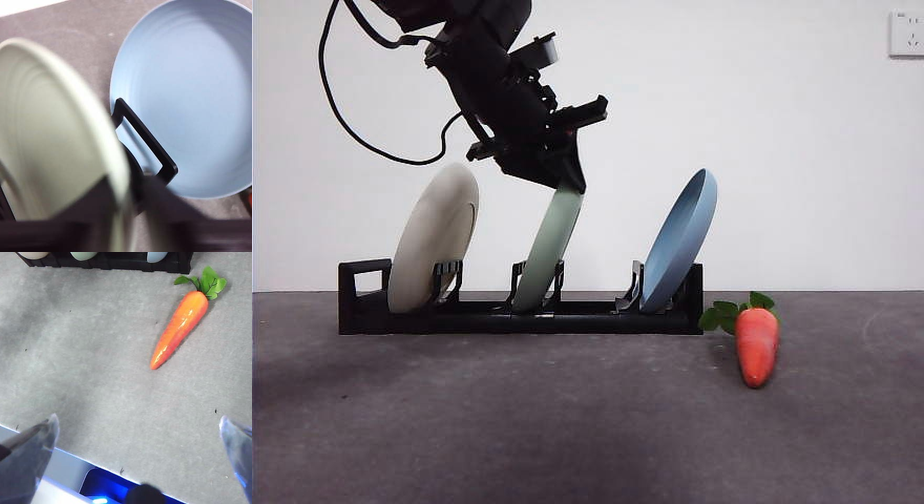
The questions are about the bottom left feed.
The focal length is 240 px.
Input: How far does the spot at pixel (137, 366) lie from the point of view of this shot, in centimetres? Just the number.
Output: 40.0
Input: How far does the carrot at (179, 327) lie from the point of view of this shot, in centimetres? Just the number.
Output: 36.2
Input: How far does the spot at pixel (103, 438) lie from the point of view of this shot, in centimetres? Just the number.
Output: 38.1
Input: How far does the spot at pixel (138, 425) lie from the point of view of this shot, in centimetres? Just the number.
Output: 36.7
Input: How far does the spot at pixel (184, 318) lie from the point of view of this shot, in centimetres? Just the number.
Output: 36.0
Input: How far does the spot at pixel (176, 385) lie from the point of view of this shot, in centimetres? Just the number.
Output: 36.5
